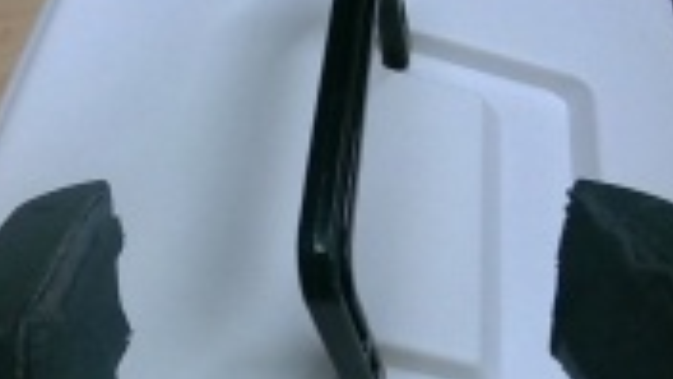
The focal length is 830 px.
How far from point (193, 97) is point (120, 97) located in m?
0.017

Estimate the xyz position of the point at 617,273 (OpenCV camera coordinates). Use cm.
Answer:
(3.1, 1.0, 9.5)

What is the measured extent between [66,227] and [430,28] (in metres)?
0.164

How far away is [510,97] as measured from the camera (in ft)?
0.773

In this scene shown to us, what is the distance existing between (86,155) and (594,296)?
12.1 centimetres

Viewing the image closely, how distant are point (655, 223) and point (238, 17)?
0.492ft

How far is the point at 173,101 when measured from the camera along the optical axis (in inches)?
7.86

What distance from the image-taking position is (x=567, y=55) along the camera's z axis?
0.248 meters

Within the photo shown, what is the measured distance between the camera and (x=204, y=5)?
0.733 feet

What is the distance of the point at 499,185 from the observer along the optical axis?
0.695 feet

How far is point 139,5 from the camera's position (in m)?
0.217

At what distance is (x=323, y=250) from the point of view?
0.132 meters

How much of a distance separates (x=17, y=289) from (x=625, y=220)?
6.7cm

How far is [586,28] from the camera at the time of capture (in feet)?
0.852

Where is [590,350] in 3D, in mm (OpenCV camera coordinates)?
(30, 19, 100)

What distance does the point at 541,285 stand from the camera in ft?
0.641

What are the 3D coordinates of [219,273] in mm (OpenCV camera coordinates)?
(-25, 18, 172)

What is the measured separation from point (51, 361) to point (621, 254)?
0.203 feet
